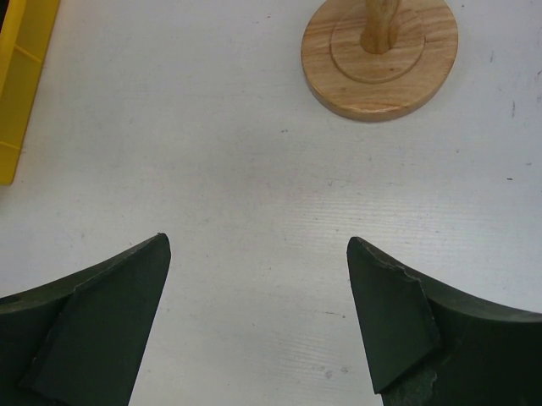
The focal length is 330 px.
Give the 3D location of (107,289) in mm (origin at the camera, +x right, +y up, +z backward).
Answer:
(-47, -24, -96)

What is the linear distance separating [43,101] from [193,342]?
15.07 inches

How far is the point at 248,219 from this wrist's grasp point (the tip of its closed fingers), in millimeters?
208

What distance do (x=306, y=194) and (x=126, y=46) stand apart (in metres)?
0.315

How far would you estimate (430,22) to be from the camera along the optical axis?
32.7 cm

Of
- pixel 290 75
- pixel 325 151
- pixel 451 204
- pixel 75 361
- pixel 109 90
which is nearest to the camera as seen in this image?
pixel 75 361

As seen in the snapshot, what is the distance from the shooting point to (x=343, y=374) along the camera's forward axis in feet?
1.018

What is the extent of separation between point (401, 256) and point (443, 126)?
0.448 feet

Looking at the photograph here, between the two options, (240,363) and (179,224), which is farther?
(179,224)

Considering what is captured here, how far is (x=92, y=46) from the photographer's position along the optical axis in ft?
1.465

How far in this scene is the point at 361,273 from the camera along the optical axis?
130mm

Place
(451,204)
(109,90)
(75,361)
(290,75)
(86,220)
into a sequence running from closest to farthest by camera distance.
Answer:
(75,361)
(451,204)
(290,75)
(86,220)
(109,90)

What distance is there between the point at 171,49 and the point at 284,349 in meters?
0.379

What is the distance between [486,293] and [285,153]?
0.233 m

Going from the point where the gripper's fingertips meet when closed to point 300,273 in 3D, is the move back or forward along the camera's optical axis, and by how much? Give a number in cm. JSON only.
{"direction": "forward", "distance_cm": 18.6}

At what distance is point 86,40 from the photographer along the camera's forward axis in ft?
1.479

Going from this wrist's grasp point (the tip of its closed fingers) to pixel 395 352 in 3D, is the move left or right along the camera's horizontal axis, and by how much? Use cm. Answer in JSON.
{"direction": "right", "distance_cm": 4.2}

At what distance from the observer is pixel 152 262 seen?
0.129 m

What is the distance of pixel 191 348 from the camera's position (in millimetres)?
347

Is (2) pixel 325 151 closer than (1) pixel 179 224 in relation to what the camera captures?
Yes

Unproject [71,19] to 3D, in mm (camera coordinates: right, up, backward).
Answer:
(-282, 268, -463)

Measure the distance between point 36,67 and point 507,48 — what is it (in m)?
0.568

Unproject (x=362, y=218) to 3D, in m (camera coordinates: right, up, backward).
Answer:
(0.091, -0.011, -0.331)

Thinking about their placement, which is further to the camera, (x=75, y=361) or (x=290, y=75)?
(x=290, y=75)

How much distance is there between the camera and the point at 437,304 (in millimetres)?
75

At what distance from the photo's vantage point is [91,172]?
1.353ft

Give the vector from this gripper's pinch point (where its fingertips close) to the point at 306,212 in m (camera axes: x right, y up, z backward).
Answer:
(0.043, 0.012, -0.195)
